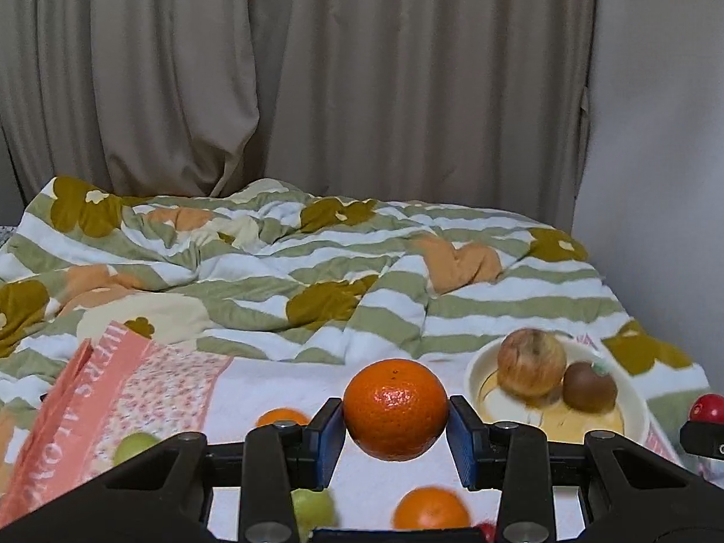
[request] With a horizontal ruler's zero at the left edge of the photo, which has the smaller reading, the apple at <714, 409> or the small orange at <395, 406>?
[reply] The small orange.
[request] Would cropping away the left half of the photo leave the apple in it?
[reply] Yes.
